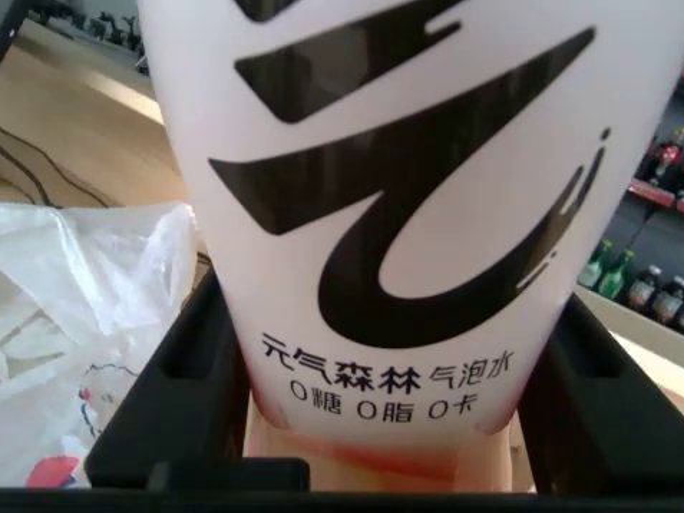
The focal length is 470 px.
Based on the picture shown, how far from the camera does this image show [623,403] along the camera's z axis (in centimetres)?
7.4

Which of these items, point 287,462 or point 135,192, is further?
point 135,192

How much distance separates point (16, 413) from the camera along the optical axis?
0.25 metres

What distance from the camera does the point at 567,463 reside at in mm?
76

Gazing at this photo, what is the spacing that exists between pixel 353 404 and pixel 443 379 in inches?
0.60

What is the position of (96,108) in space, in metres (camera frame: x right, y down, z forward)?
(-0.345, -0.210, 0.661)

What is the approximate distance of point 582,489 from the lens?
0.234 feet

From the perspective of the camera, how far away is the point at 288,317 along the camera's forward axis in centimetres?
6.8

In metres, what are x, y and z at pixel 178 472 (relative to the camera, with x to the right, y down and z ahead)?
(-0.022, 0.029, 0.063)

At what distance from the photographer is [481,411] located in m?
0.08

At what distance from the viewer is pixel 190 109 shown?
54mm

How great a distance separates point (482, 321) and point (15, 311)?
1.373 feet

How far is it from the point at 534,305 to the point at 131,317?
1.186ft

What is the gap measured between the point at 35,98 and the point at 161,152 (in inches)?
10.47

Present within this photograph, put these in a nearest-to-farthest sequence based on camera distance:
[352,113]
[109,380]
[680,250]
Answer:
[352,113], [109,380], [680,250]

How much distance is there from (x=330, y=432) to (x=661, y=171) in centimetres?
196.0

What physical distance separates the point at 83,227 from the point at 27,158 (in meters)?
0.38

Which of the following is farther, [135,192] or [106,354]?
[135,192]

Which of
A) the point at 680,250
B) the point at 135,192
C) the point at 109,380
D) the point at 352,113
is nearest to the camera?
the point at 352,113

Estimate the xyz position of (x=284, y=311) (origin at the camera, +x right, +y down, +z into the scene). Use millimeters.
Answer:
(-8, 8, 67)

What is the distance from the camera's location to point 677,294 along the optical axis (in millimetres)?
1625

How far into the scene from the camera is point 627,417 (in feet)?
0.23

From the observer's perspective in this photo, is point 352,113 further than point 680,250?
No
